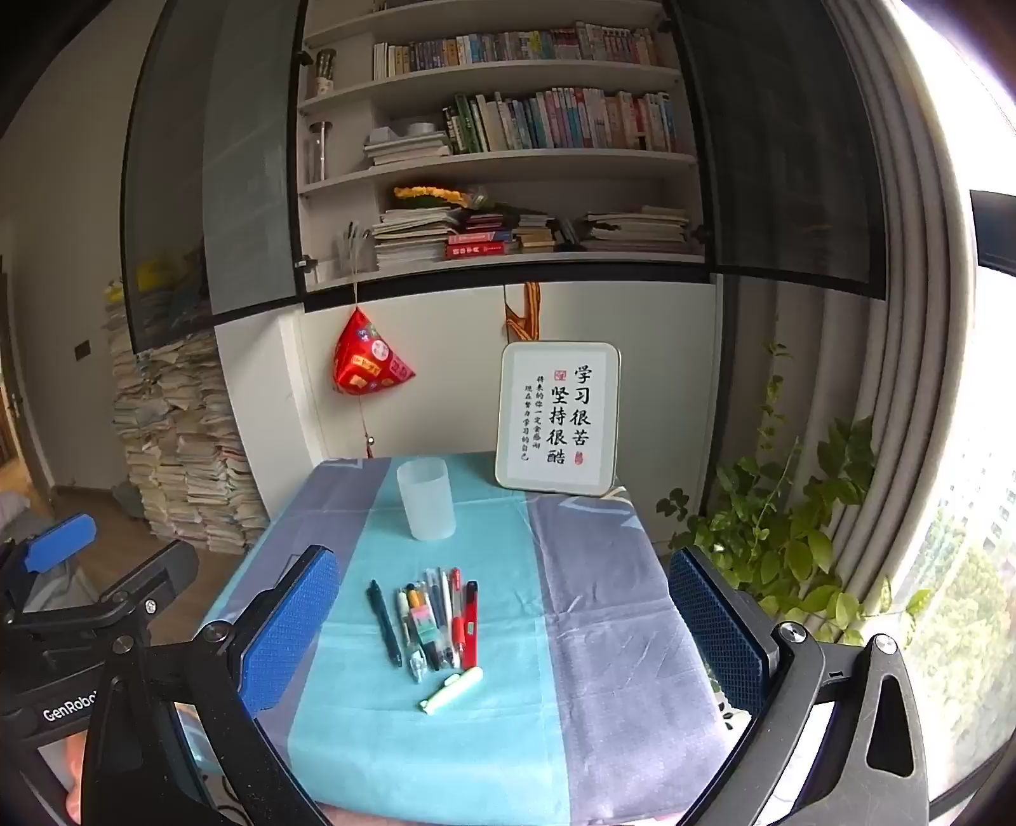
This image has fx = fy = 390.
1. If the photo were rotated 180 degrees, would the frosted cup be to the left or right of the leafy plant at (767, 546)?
right
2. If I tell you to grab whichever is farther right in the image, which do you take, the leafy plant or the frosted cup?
the leafy plant
